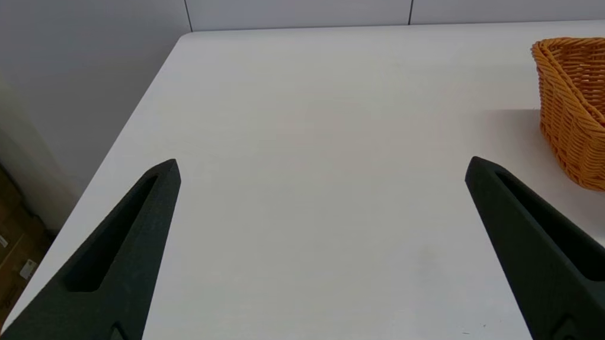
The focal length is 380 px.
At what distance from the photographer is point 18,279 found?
1.043 meters

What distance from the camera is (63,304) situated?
6.8 centimetres

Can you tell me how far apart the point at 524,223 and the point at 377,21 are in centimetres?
69.3

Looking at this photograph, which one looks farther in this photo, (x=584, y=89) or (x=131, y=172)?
(x=584, y=89)

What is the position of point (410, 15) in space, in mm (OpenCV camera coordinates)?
(197, -283, 711)

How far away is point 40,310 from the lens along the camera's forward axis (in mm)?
66

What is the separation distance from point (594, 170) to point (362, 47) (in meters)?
0.394

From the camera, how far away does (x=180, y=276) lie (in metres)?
0.318

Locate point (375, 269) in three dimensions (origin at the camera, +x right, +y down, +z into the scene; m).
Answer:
(0.062, 0.084, 0.319)

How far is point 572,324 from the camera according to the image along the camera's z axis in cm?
7.4

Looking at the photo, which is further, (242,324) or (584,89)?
(584,89)

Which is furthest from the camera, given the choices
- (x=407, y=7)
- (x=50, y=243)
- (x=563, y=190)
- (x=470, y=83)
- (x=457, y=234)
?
(x=50, y=243)

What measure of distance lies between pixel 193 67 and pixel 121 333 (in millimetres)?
585

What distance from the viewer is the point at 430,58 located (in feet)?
2.007

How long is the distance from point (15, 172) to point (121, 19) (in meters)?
0.565

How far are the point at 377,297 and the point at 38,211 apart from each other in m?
1.135

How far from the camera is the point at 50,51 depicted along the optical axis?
756 millimetres

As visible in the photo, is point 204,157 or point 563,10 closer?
point 204,157

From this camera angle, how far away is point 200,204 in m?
0.383

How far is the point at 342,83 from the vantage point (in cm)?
55.8

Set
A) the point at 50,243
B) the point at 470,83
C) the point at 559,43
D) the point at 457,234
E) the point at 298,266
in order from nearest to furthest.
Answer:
the point at 298,266
the point at 457,234
the point at 559,43
the point at 470,83
the point at 50,243

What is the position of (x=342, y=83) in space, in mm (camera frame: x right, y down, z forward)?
(57, -124, 558)

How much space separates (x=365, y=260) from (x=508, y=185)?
0.231 meters
